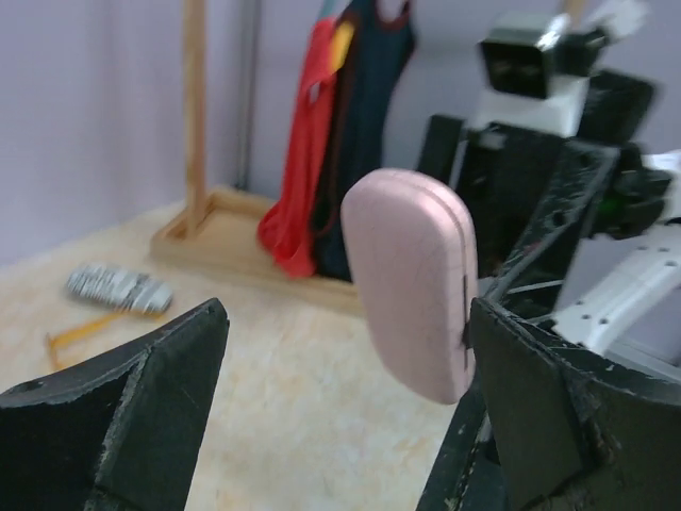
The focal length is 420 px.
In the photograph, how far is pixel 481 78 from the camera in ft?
2.386

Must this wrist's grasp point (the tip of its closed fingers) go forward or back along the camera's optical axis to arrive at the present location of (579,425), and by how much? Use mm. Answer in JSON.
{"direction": "back", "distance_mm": 71}

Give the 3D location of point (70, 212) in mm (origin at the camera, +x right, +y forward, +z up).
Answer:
(-481, 719, 77)

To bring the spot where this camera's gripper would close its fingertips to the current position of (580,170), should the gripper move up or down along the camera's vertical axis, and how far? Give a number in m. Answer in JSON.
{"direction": "up", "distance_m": 0.063}

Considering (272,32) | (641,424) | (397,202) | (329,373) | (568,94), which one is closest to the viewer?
(641,424)

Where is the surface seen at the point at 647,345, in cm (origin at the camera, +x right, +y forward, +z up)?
(56.2, 76.6, -16.6)

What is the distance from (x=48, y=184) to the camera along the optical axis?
667 millimetres

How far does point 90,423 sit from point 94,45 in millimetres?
765

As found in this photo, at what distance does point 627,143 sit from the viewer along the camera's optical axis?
0.289 meters

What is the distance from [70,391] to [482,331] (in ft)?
0.369

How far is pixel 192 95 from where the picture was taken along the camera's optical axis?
658mm

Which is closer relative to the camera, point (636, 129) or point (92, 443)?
point (92, 443)

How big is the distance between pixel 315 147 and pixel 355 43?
0.128 m

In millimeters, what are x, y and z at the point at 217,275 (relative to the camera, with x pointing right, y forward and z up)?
(-220, 713, -33)

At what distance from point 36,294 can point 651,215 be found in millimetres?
764

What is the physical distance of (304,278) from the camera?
684mm

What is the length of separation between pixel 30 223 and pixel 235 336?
0.392 m

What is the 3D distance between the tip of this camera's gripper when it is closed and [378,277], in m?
0.055

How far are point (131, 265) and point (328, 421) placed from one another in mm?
434

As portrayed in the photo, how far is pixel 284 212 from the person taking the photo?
580 mm

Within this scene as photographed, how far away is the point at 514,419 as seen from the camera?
11.0cm

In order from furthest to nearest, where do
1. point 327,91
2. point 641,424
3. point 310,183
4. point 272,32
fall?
point 272,32, point 310,183, point 327,91, point 641,424

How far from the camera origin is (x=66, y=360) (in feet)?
1.735

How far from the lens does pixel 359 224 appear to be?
0.189m

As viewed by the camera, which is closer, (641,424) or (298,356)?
(641,424)

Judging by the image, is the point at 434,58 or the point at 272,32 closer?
the point at 434,58

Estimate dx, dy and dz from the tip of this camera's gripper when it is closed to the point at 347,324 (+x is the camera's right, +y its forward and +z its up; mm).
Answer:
(1, 536, -93)
